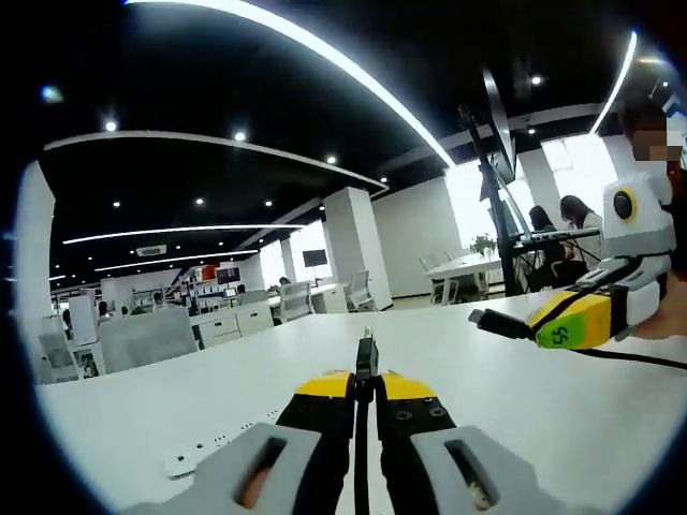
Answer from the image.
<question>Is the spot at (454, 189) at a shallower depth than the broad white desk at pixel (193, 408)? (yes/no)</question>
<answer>no</answer>
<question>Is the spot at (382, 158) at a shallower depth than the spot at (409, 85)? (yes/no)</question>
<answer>no</answer>
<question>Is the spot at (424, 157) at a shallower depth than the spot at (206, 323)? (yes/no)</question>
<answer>no</answer>
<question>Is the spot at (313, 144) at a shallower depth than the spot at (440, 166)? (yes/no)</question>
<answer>yes</answer>
